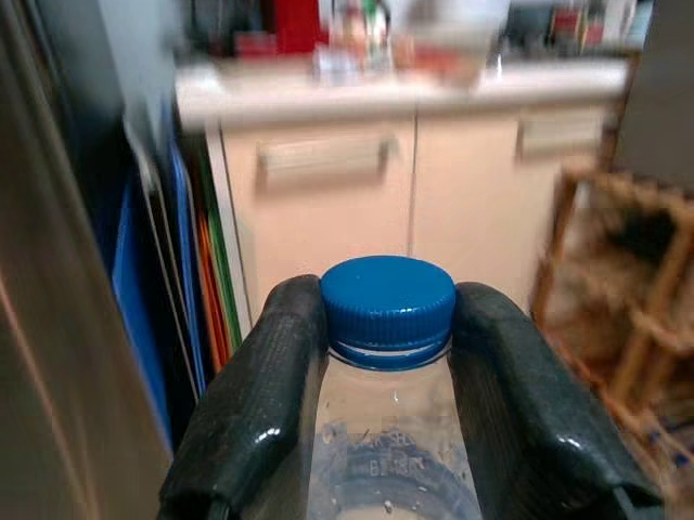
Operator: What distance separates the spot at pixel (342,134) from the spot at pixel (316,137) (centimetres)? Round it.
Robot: They're about 4 centimetres apart.
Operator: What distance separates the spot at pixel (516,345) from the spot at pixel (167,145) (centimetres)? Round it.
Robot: They're about 57 centimetres apart.
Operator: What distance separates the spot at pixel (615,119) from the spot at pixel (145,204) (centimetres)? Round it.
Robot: They're about 79 centimetres apart.
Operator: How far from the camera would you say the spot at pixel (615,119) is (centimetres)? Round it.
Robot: Somewhere near 78 centimetres.
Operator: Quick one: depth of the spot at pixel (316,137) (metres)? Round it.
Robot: Its depth is about 0.61 metres.
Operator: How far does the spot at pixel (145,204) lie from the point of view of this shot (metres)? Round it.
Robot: I'd say 0.49 metres.
